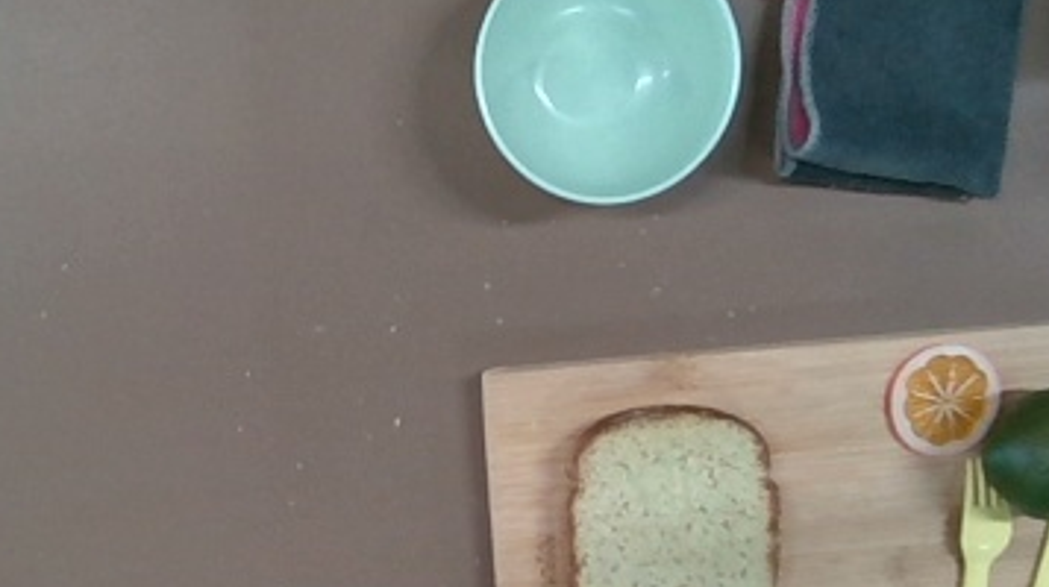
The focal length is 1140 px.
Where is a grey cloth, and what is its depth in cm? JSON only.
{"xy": [903, 39], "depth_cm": 54.5}
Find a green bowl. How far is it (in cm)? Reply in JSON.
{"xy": [609, 66], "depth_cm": 54.9}
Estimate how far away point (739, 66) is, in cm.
50.7
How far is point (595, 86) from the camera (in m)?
0.552
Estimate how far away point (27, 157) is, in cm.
56.8
